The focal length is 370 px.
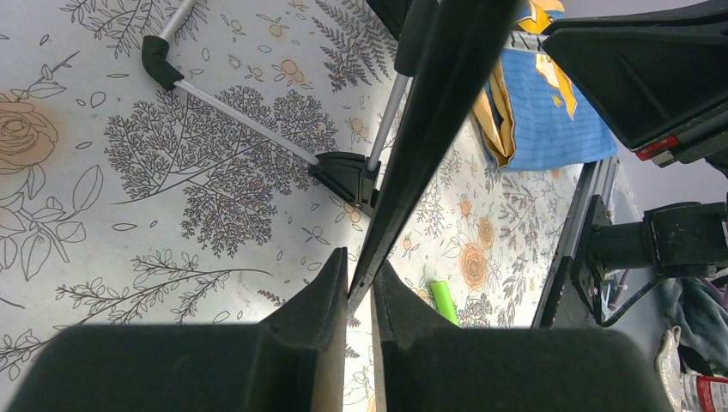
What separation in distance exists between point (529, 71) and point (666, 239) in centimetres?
26.3

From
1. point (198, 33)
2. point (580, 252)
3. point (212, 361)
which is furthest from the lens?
point (580, 252)

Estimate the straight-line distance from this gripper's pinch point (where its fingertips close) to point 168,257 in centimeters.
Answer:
8.9

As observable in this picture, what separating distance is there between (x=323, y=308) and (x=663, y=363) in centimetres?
79.7

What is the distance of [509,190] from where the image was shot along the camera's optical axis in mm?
401

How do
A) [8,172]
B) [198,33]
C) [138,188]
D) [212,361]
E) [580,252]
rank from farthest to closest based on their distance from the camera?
[580,252] > [198,33] > [138,188] > [8,172] > [212,361]

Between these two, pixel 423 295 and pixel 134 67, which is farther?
pixel 423 295

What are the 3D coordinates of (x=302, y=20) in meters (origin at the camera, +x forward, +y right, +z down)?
(0.247, -0.043, -0.128)

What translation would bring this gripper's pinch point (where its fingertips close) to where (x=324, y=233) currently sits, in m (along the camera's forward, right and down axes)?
(0.077, -0.023, -0.004)

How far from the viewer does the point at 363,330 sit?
0.232 metres

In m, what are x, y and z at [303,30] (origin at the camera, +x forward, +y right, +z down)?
(0.246, -0.042, -0.120)

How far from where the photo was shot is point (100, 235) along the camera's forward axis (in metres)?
0.151

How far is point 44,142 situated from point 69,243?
0.135ft

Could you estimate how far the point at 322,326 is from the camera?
73mm

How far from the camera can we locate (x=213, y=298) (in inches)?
6.93

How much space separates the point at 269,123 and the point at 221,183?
0.048m

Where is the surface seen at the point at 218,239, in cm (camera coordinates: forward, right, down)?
(18.3, -7.3, 1.4)

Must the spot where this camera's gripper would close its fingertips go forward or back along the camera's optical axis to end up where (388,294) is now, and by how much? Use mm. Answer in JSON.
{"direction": "back", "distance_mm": 55}

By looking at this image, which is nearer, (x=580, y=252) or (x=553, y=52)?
(x=553, y=52)

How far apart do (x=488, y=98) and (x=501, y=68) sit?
0.037 meters

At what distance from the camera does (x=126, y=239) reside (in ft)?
0.514

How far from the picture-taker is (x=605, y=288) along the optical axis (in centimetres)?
52.3

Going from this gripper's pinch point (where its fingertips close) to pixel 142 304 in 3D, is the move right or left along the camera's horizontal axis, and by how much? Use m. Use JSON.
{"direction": "left", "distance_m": 0.093}

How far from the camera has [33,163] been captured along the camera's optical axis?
0.141 m

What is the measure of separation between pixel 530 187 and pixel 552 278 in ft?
0.363

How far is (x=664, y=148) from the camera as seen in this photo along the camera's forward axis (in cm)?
20.9

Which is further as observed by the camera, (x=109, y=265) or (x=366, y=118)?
(x=366, y=118)
